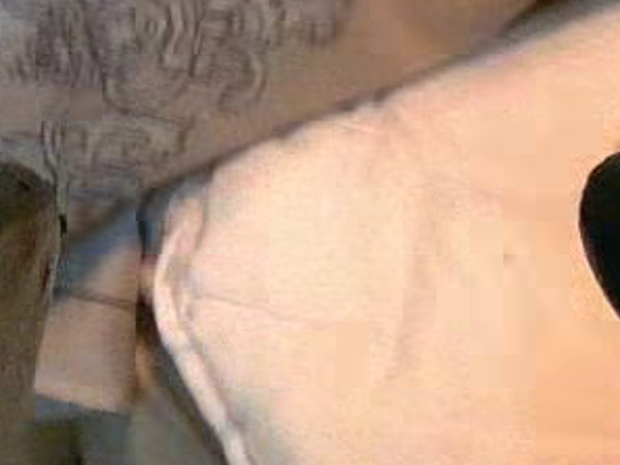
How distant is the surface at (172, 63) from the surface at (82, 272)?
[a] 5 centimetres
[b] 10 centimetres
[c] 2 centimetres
b
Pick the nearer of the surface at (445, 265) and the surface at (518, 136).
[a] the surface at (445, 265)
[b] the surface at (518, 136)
a
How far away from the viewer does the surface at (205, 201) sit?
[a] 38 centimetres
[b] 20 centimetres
a
